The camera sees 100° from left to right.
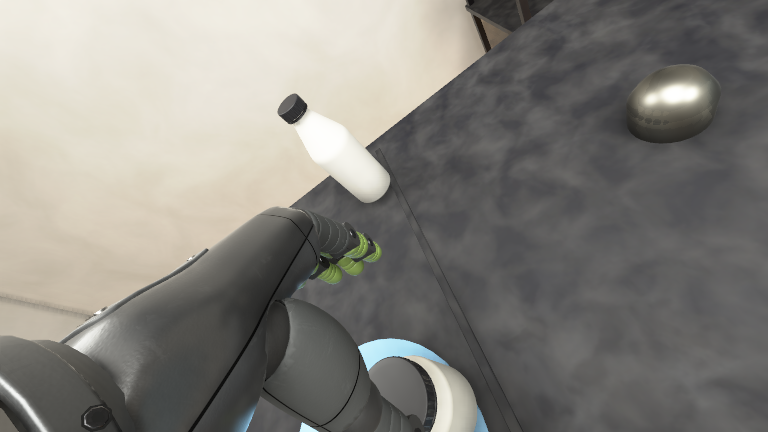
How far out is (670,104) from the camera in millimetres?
274

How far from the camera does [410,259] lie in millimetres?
394

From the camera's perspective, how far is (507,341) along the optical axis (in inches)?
11.54

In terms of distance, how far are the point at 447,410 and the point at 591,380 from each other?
0.378ft

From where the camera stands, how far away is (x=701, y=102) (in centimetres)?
26.7

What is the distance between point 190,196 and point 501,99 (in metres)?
1.72

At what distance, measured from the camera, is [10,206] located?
4.810 feet

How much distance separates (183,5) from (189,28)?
74 mm

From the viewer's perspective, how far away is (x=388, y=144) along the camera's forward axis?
0.53 m

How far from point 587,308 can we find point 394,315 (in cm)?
19.0

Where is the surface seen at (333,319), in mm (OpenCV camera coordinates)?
(-16, 34, 105)

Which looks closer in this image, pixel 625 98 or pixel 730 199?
pixel 730 199

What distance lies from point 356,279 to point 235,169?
1.47 m

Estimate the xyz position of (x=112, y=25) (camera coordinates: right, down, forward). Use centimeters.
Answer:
(-95.7, -67.2, 113.8)

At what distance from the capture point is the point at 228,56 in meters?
1.30

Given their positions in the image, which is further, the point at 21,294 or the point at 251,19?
the point at 21,294

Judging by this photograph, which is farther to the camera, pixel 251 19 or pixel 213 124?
pixel 213 124

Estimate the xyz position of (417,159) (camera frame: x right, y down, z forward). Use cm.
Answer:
(4.9, -8.3, 47.2)

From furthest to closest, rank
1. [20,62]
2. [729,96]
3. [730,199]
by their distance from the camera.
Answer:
1. [20,62]
2. [729,96]
3. [730,199]

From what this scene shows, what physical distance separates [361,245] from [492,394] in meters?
0.19

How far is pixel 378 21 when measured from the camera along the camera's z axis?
1.37m

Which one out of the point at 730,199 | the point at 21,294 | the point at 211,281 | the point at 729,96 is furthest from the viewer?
the point at 21,294

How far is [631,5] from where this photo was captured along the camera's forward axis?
15.52 inches
